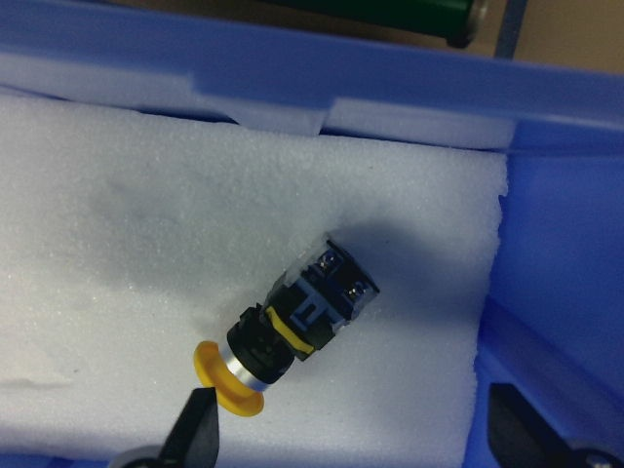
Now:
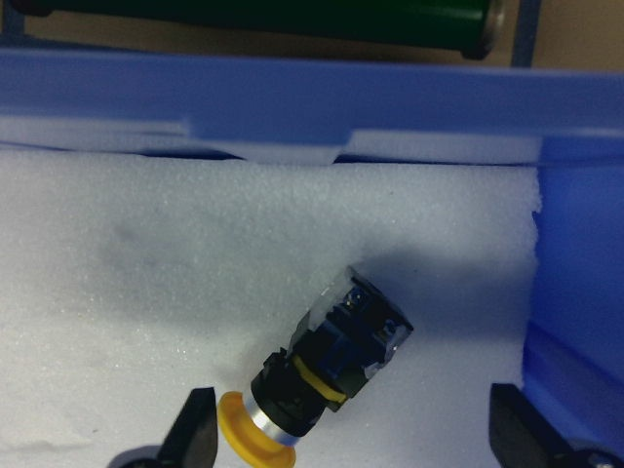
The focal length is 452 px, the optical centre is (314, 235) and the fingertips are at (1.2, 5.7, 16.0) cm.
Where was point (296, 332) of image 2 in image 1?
[272, 290]
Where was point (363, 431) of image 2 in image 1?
[327, 386]
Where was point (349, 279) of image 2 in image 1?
[325, 242]
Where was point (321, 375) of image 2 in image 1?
[292, 327]
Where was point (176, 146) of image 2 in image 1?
[173, 104]
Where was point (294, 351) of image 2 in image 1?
[270, 304]
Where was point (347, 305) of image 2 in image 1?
[321, 266]
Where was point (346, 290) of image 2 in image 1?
[321, 252]
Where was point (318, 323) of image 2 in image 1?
[293, 280]
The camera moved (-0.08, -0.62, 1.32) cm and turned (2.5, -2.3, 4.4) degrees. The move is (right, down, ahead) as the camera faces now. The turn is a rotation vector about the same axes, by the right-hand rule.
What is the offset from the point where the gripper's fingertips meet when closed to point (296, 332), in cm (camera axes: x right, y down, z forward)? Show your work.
In image 1: (272, 290)
Lens distortion: small
Corrected for the turn = (272, 290) rotated by (-2.5, 2.3, -4.4) degrees = (295, 312)
Shift in y = 312 - 332 = -20 px
Pixels from centre = 312 - 235 = 77 px
Depth = (focal length × move down - pixels from centre × move ahead) / shift = (452 × (-0.62) - 77 × 1.32) / (-20) = (-280.24 - 101.64) / (-20) = -381.88 / (-20) = 19.1 cm
Right of the camera = (x - centre x) × depth / focal length = (296 - 314) × 19.1 / 452 = -0.8 cm
Down from the camera = (y - centre y) × depth / focal length = (332 - 235) × 19.1 / 452 = 4.1 cm
From the fingertips = (right, down, depth) - fingertips = (-0.8, 4.1, 19.1) - (1.2, 5.7, 16.0) = (-2.0, -1.6, 3.1) cm
Would the fingertips close on that exact spot? no
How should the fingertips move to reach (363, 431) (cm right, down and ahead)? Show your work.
In image 1: (327, 386)
Lens distortion: small
Corrected for the turn = (327, 386) rotated by (-2.5, 2.3, -4.4) degrees = (358, 406)
Shift in y = 406 - 431 = -25 px
Pixels from centre = 406 - 235 = 171 px
Depth = (focal length × move down - pixels from centre × move ahead) / shift = (452 × (-0.62) - 171 × 1.32) / (-25) = (-280.24 - 225.72) / (-25) = -505.96 / (-25) = 20.2 cm
Right of the camera = (x - centre x) × depth / focal length = (363 - 314) × 20.2 / 452 = 2.2 cm
Down from the camera = (y - centre y) × depth / focal length = (431 - 235) × 20.2 / 452 = 8.8 cm
From the fingertips = (right, down, depth) - fingertips = (2.2, 8.8, 20.2) - (1.2, 5.7, 16.0) = (1.0, 3.1, 4.2) cm
Would the fingertips close on that exact spot? no
